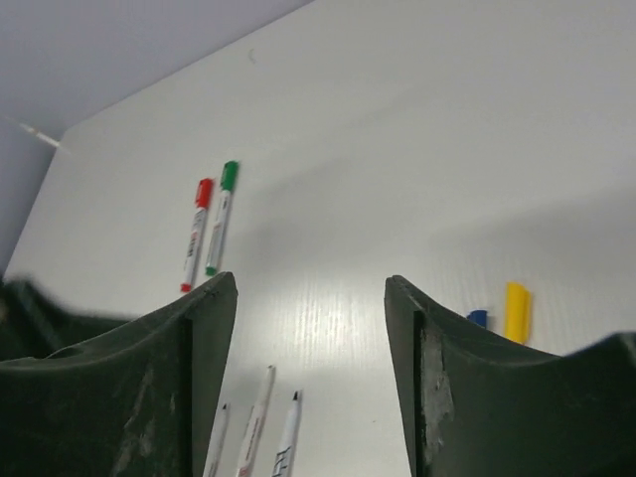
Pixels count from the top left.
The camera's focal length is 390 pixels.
**Question:** Please say distance from gripper finger tip until the green cap at (231, 169).
a) 0.33 m
b) 0.17 m
c) 0.09 m
**Answer:** a)

**Question:** tool tip to the red cap at (204, 193), distance please
a) 0.62 m
b) 0.11 m
c) 0.34 m
d) 0.19 m
**Answer:** c)

